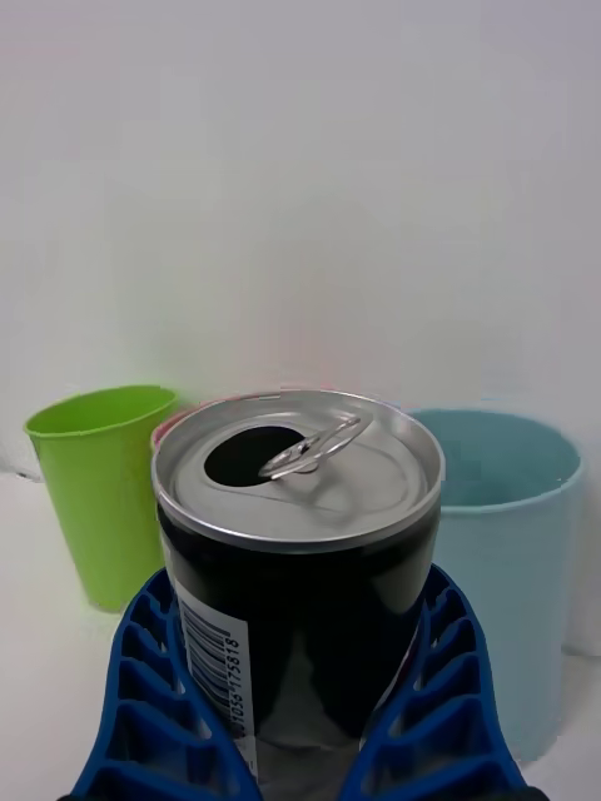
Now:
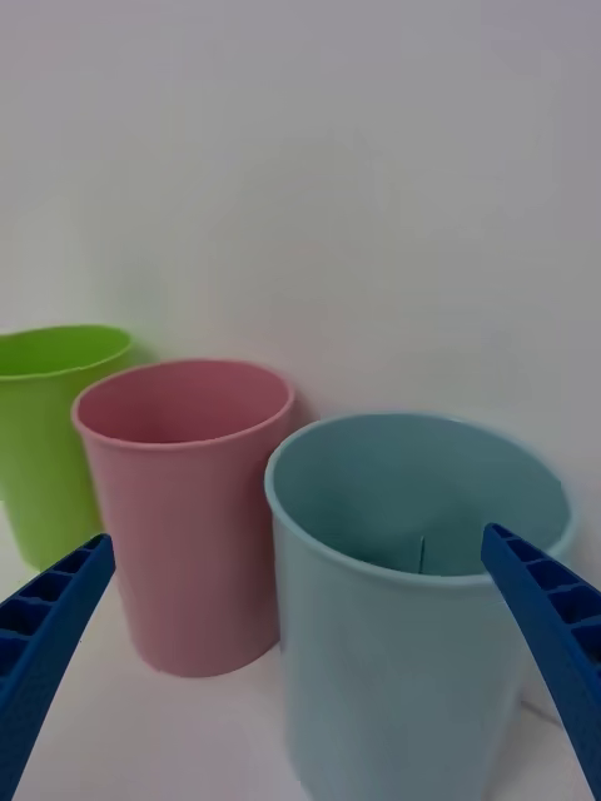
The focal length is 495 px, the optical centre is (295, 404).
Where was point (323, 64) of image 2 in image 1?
[323, 148]
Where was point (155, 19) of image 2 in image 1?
[176, 128]
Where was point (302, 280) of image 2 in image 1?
[323, 316]
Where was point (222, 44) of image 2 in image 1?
[236, 141]
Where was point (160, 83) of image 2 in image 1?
[183, 175]
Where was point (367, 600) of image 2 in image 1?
[442, 535]
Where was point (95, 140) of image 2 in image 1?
[124, 227]
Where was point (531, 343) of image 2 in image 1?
[521, 334]
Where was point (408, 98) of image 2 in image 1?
[395, 165]
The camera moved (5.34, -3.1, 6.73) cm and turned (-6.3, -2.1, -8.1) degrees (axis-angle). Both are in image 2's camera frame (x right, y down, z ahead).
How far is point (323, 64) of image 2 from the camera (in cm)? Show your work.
Match in image 1: (323, 148)
Lens distortion: too large to triangulate
Depth: about 31.8 cm
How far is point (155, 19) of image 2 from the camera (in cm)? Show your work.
Match in image 1: (176, 128)
Lens distortion: too large to triangulate
Depth: about 38.7 cm
